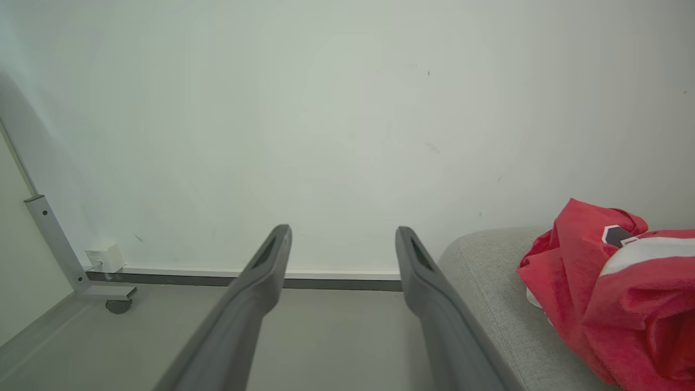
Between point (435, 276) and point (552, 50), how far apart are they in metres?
0.666

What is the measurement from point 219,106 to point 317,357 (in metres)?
0.643

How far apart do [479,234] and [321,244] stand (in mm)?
438

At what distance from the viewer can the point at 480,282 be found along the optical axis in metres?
0.354

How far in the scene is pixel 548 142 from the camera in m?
0.578

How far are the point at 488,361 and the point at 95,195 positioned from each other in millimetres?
1077

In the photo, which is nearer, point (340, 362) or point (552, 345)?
point (552, 345)

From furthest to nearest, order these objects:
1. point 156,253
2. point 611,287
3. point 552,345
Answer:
point 156,253, point 552,345, point 611,287

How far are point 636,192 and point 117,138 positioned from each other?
51.83 inches

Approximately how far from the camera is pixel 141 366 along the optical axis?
629mm

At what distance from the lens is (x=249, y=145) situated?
0.662 m

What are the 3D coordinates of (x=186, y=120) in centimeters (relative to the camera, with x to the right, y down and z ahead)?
(-39.9, -24.1, 65.2)

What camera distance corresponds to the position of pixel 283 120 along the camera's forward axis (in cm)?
62.7

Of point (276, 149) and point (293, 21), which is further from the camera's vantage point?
point (276, 149)

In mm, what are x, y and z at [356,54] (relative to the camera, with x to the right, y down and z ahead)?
(20, -341, 550)

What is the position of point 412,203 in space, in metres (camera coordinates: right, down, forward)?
(0.167, -0.036, 0.679)

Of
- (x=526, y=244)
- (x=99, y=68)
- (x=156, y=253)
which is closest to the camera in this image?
(x=526, y=244)

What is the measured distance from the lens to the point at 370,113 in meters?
0.597

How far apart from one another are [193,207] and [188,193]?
45mm

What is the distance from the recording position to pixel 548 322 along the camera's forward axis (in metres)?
0.266

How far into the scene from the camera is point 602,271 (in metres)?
0.202

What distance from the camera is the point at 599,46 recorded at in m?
0.488

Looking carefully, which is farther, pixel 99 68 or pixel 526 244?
pixel 99 68
